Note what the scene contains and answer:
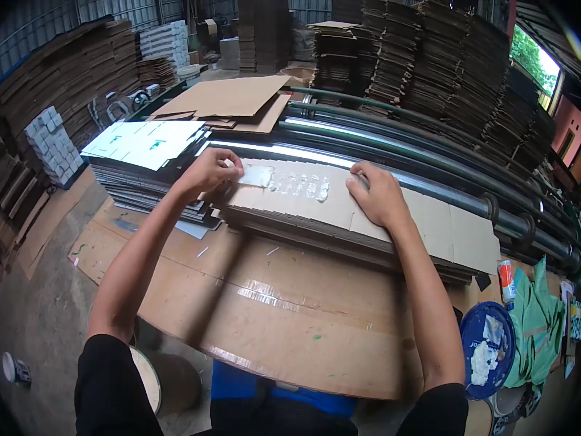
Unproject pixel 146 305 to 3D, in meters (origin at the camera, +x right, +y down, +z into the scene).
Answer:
(-0.372, 0.227, 0.458)

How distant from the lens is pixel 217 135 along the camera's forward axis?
68.8 cm

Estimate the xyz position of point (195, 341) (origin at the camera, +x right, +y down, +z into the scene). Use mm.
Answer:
(-212, 280, 416)

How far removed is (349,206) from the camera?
392mm

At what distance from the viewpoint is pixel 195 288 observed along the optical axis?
49.2 centimetres

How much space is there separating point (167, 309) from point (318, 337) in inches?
14.47

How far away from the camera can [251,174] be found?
0.45 m

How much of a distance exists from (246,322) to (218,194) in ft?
0.94

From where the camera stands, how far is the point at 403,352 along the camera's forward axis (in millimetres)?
404

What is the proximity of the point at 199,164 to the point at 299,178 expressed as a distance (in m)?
0.20

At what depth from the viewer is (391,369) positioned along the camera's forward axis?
0.38 metres

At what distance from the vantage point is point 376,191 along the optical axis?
359 millimetres

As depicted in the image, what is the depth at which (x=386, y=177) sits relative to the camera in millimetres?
362

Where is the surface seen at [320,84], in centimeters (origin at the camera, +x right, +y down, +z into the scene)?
(17.7, -76.6, 110.6)

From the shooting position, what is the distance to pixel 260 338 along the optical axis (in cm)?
43.4

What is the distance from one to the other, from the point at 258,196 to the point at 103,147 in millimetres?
524
